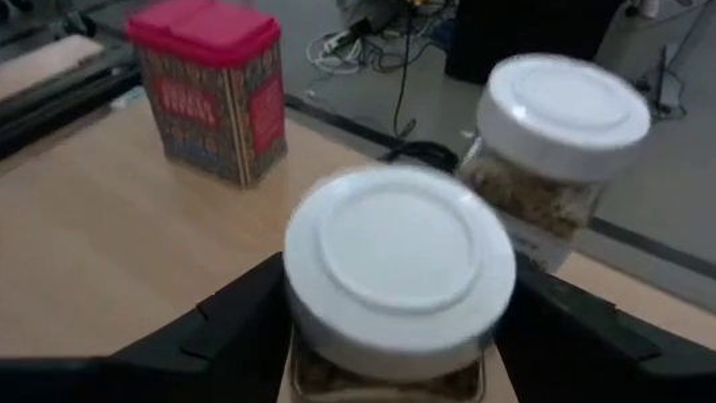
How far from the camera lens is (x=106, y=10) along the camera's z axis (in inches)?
83.77

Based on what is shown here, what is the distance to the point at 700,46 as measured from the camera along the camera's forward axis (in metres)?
2.557

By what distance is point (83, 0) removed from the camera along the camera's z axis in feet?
6.844

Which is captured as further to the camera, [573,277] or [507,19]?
[507,19]

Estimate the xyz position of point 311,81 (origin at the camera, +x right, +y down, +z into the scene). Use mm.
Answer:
(-226, -577, 2096)

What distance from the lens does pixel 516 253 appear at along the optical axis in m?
0.143

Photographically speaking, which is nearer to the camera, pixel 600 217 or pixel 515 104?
pixel 515 104

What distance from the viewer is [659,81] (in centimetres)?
224.0

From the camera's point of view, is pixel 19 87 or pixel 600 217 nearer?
pixel 19 87

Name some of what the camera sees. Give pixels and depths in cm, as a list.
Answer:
- white-lidded jar (399,267): 8.4 cm

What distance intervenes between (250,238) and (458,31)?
2.041 metres

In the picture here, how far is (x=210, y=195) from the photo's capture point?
237mm

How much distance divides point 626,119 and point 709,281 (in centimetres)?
168.5

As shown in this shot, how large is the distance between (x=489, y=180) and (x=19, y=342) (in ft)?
0.632

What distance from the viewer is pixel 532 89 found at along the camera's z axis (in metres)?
0.127

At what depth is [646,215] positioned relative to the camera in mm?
1598

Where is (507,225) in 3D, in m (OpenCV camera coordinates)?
(0.047, 0.007, 0.138)

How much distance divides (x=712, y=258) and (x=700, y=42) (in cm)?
179.9
